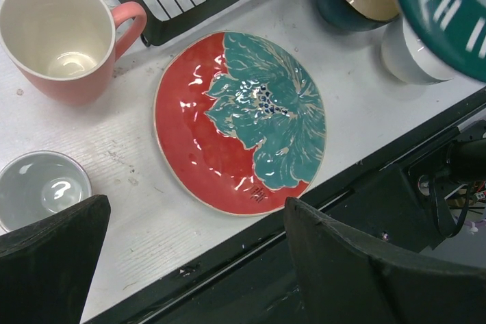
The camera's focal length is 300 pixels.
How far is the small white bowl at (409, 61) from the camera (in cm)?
39.3
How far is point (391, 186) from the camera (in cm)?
42.6
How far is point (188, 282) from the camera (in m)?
0.33
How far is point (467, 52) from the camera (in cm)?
11.7
